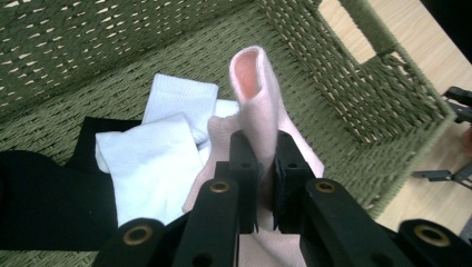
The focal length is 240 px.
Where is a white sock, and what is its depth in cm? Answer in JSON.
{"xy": [151, 157], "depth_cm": 22.4}
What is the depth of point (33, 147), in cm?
22.5
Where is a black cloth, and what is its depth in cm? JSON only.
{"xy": [58, 207], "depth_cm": 20.3}
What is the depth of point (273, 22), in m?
0.33
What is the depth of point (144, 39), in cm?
26.3
